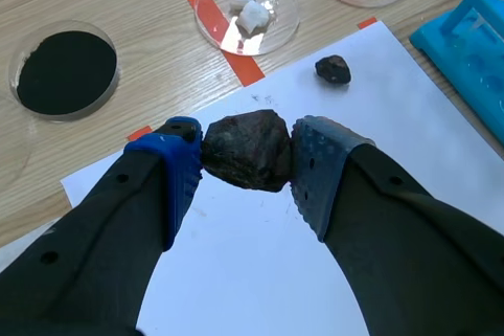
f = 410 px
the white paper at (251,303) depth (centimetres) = 27.2
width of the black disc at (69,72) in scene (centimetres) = 8.2
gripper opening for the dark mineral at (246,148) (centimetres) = 3.1
